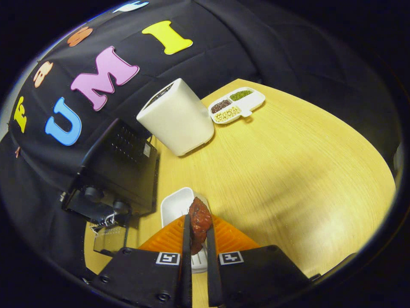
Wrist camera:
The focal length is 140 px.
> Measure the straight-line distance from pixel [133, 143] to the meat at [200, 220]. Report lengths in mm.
310 millimeters
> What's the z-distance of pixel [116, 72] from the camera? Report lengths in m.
0.493 meters
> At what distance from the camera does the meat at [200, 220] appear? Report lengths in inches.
4.3 inches
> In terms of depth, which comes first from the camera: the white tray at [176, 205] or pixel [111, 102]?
the white tray at [176, 205]
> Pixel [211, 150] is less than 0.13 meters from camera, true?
no
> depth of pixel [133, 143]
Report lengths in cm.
33.8 centimeters
